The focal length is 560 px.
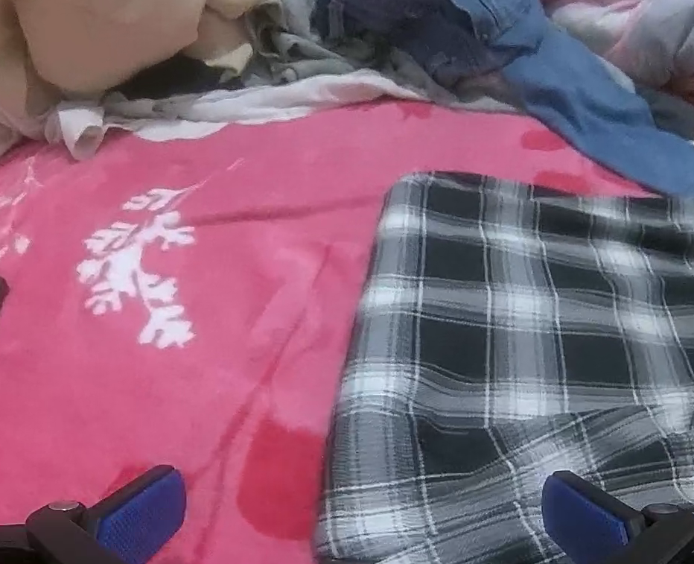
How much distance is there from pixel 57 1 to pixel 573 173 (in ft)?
1.412

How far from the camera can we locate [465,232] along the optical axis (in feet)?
0.947

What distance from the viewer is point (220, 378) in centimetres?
22.3

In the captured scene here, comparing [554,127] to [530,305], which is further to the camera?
[554,127]

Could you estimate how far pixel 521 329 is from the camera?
0.771 ft

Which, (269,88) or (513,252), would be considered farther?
(269,88)

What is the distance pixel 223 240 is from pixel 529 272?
0.546 ft

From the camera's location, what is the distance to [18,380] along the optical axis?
22.4cm

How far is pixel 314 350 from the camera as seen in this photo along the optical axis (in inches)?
9.40

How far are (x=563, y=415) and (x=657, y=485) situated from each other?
44 millimetres

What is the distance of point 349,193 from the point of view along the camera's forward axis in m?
0.355

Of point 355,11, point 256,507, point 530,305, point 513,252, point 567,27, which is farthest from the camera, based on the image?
point 567,27

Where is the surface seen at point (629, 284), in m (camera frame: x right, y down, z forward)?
(0.141, -0.002, 0.255)

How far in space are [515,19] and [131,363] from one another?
1.459 ft

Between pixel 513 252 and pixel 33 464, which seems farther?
pixel 513 252

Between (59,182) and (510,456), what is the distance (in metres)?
0.373

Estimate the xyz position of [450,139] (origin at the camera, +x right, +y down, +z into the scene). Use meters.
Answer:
(0.083, -0.117, 0.441)

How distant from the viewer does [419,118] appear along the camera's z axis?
0.478 metres

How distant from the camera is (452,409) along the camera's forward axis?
20.4 centimetres

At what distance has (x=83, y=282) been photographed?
0.280 meters

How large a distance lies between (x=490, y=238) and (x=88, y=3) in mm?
354

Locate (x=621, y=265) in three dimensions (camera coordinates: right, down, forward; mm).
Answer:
(147, -12, 276)

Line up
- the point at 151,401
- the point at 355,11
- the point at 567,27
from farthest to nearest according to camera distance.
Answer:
the point at 567,27, the point at 355,11, the point at 151,401
